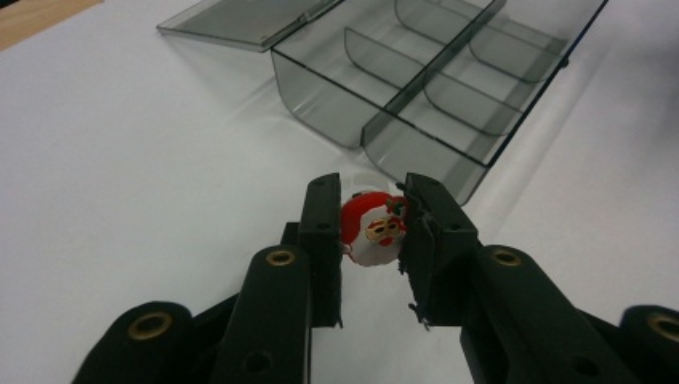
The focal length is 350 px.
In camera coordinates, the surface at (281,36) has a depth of 0.187 m.
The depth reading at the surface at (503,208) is 0.180 m.
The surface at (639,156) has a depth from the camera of 0.199 m.
